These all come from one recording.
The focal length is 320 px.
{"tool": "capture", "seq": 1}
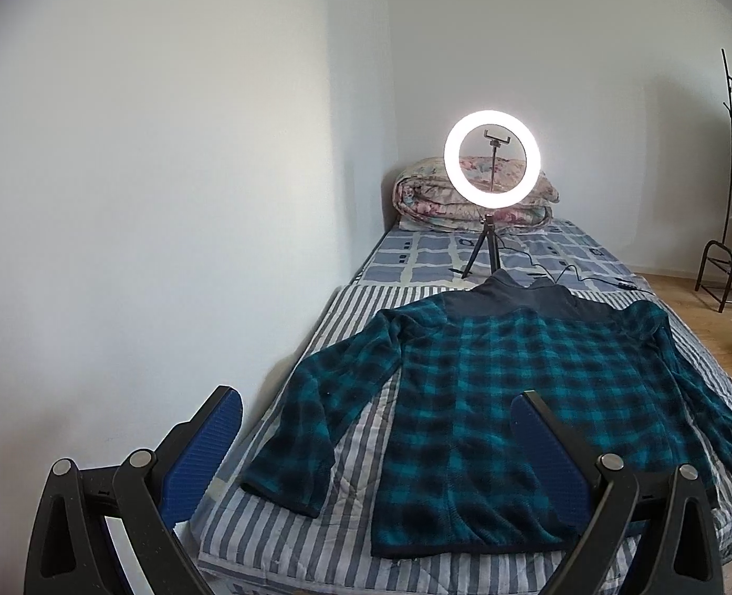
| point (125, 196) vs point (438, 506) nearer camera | point (125, 196) |
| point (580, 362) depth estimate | 51.7 centimeters |
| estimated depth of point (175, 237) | 33.2 centimeters |
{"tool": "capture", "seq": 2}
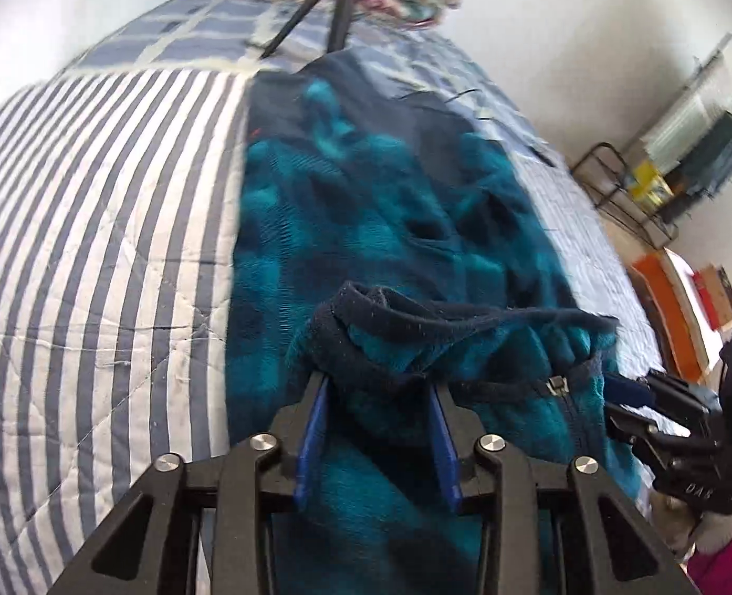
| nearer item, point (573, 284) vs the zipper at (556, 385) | the zipper at (556, 385) |
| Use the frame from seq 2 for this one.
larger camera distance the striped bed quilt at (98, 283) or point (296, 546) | the striped bed quilt at (98, 283) |
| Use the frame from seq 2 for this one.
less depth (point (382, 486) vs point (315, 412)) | point (315, 412) |
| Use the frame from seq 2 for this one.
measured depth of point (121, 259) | 15.9 centimeters |
